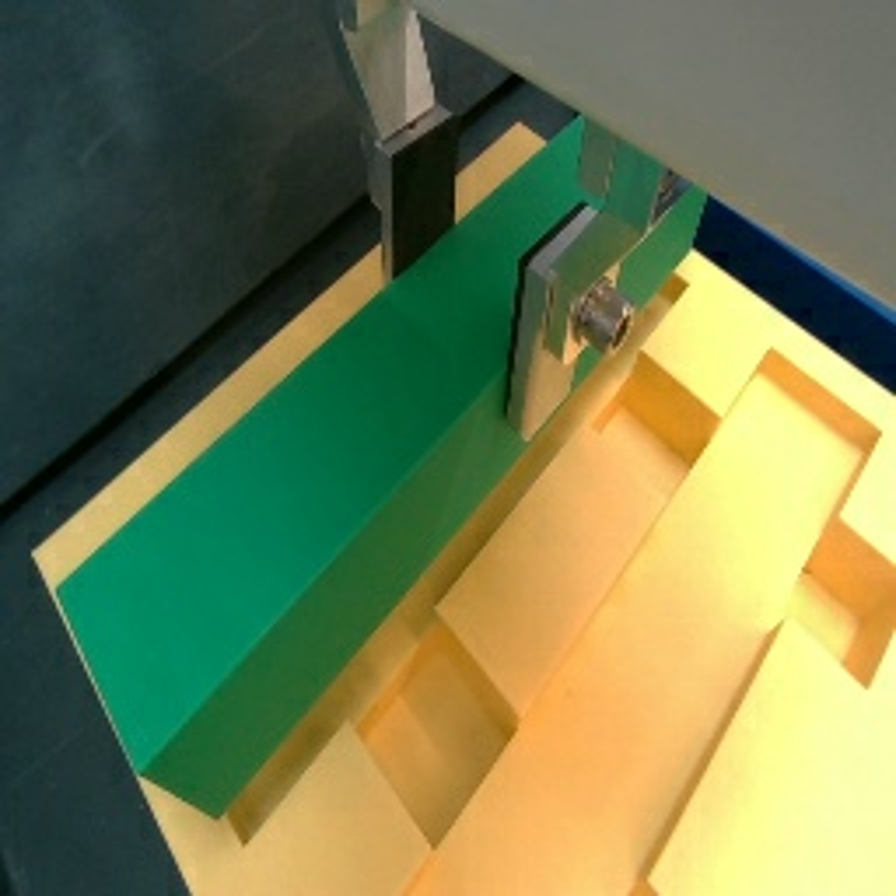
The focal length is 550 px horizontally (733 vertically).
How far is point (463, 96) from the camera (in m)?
0.333
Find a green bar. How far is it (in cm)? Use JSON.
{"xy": [225, 607], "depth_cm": 10.4}
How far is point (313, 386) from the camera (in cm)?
12.6
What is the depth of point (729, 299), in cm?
20.4
